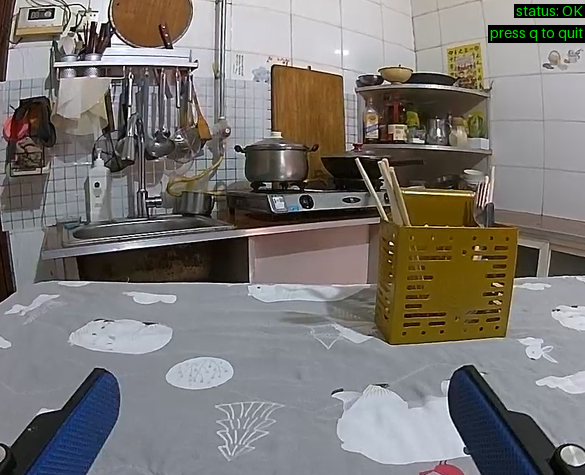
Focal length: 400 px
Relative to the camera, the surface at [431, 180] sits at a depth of 225 cm.
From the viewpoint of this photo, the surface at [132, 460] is 22 cm away.
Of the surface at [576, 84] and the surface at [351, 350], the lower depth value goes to the surface at [351, 350].
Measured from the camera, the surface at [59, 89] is 117 cm away.
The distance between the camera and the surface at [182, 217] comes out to 148 cm.
